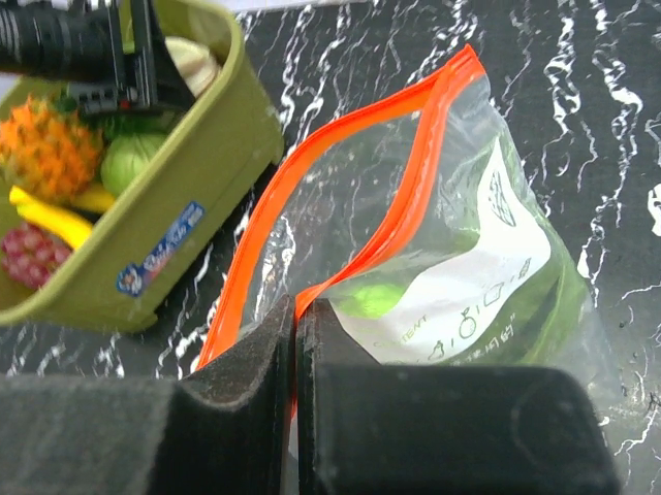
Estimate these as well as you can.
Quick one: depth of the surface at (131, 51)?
40.2 centimeters
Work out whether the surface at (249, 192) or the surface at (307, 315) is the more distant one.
the surface at (249, 192)
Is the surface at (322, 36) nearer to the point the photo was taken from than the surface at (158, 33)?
no
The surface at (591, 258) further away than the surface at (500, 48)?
no
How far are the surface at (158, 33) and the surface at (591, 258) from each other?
44.8 centimeters
